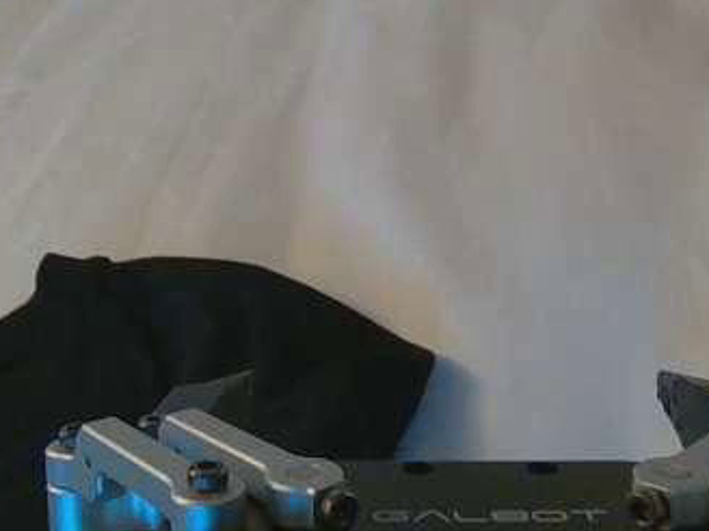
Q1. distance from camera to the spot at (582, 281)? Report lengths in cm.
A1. The spot at (582, 281) sits about 24.8 centimeters away.

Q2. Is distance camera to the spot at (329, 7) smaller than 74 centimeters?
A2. yes

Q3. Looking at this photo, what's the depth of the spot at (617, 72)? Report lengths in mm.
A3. Close to 293 millimeters.

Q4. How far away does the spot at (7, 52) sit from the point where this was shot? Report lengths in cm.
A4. About 63.7 centimeters from the camera.

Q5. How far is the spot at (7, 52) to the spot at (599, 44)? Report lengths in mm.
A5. Roughly 487 millimeters in a straight line.

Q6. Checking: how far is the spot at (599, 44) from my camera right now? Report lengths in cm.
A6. About 30.6 centimeters.

